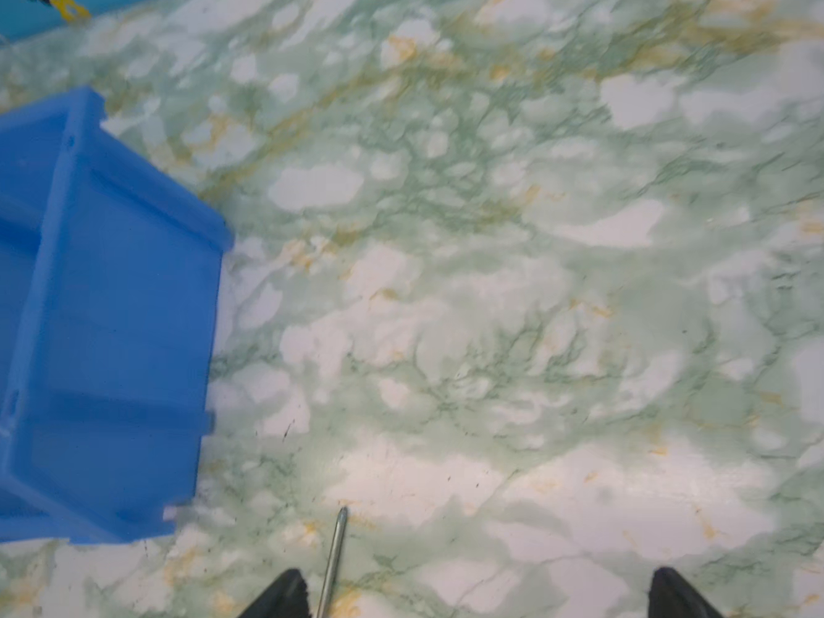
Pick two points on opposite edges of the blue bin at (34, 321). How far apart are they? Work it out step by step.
Physical size ≈ 24.4 cm
Opposite edges: (10, 540), (65, 93)
Apparent size = √((65 − 10)² + (540 − 93)²) = 450 px
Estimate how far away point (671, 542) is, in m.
0.211
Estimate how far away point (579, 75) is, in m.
0.288
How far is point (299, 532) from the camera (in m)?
0.260
